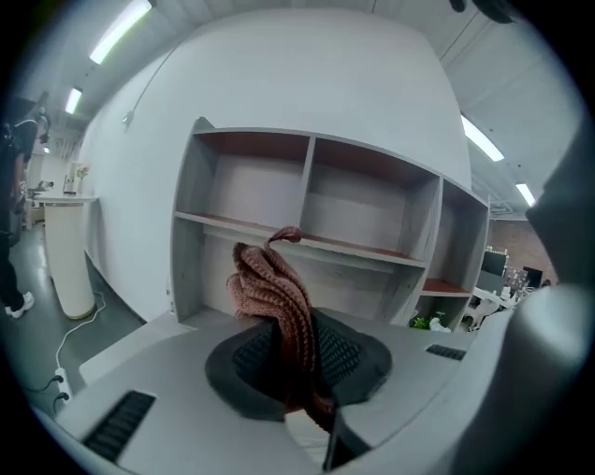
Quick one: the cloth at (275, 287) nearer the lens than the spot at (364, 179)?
Yes
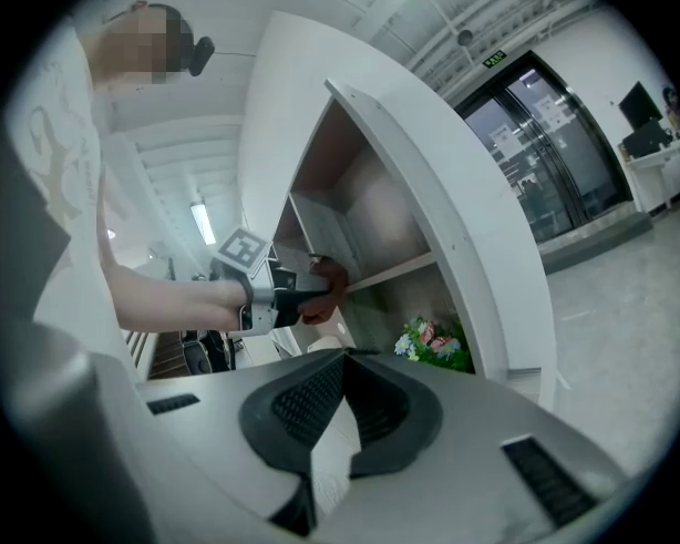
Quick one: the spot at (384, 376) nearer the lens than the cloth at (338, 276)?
Yes
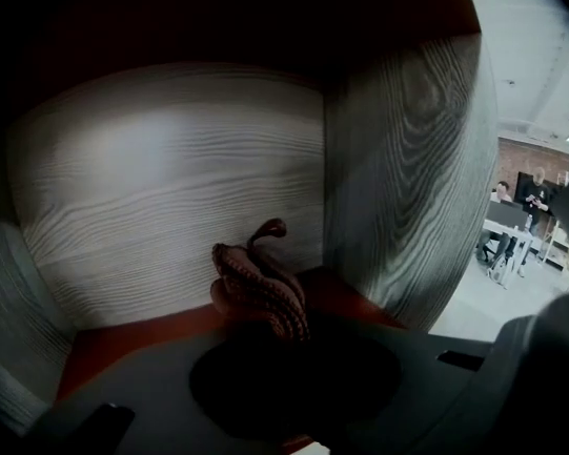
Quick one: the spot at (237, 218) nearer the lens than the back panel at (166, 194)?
No
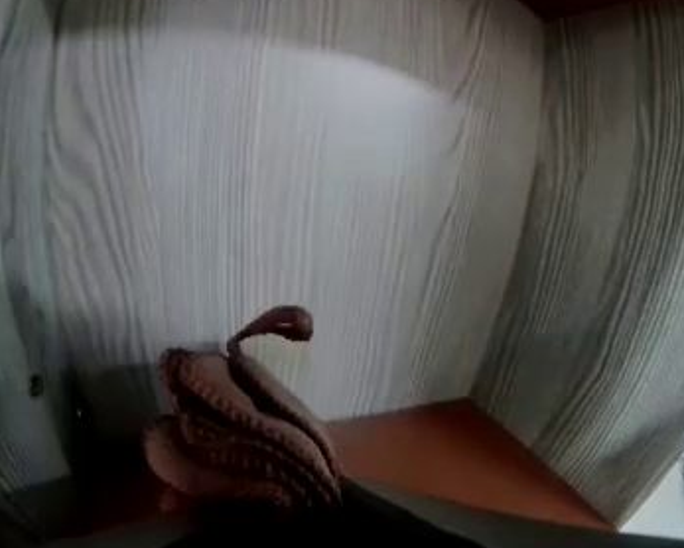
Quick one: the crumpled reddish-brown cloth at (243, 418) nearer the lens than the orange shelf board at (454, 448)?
Yes
